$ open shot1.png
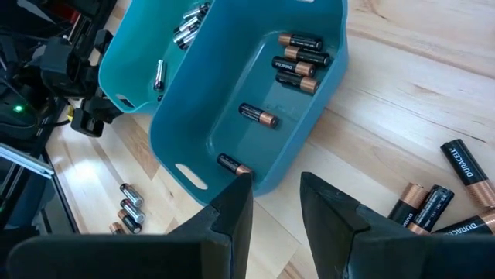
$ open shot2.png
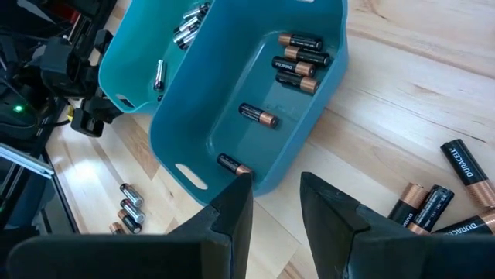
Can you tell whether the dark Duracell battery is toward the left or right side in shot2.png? right
